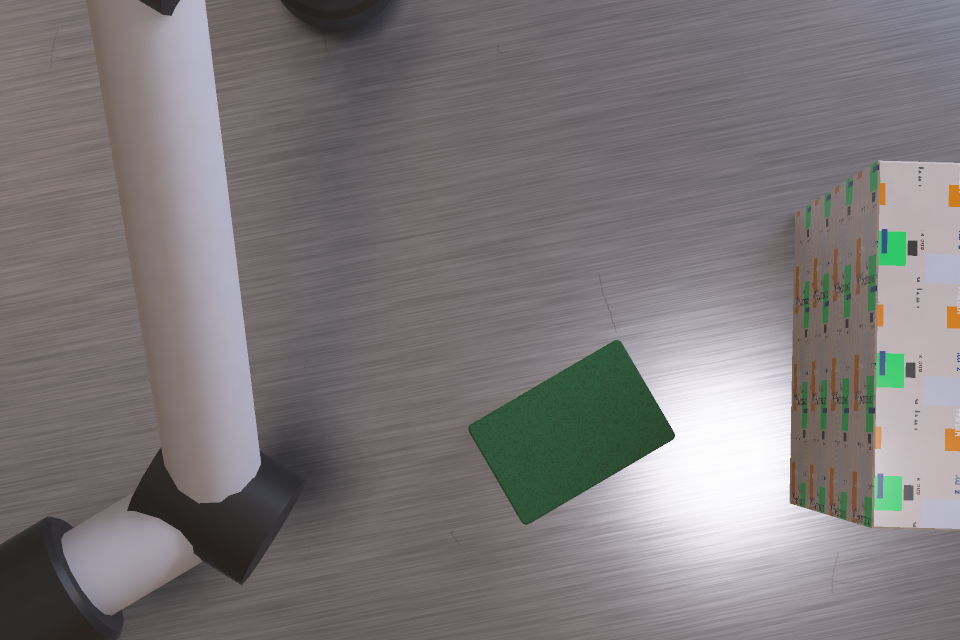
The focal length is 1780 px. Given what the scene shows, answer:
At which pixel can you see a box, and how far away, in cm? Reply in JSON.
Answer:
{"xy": [879, 349], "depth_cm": 78.6}

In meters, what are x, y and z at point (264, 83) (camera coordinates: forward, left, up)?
(1.007, 0.122, 0.134)

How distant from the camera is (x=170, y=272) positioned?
0.716 m

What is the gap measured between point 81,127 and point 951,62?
493 mm

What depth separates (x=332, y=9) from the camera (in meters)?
0.974

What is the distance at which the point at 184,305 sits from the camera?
0.726m

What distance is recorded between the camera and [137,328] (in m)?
1.001

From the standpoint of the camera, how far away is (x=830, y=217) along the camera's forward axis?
898 mm

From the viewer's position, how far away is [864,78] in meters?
1.007

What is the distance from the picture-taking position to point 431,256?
100.2cm

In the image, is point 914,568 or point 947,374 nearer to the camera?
point 947,374

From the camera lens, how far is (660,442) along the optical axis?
0.958 meters

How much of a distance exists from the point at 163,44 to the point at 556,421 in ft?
1.241

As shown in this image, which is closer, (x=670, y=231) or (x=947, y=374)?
(x=947, y=374)

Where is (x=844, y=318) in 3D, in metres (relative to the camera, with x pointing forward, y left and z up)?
(0.855, -0.175, 0.001)

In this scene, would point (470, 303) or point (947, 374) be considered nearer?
point (947, 374)

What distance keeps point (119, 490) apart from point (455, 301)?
0.707ft

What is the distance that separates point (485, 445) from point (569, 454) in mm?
45
